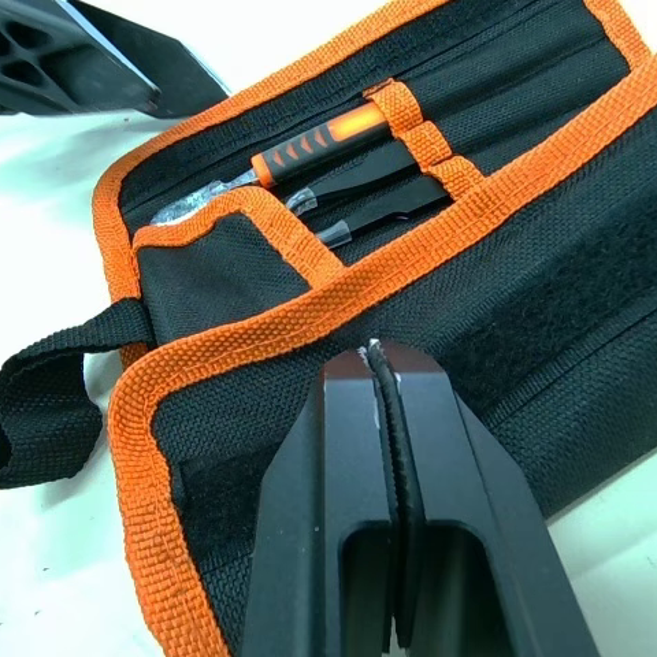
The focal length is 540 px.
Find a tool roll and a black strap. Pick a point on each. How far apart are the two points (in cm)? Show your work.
Tool roll: pixel (570, 260), depth ≈ 9.9 cm
Black strap: pixel (40, 430), depth ≈ 11.5 cm
Difference across the image ≈ 11.1 cm
Depth difference = 11.5 - 9.9 = 1.6 cm
Total distance = √(difference across the image² + depth difference²) = √(11.1² + 1.6²) = 11.2 cm
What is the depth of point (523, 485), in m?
0.064
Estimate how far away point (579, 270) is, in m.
0.098
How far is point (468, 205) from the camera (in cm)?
11.3
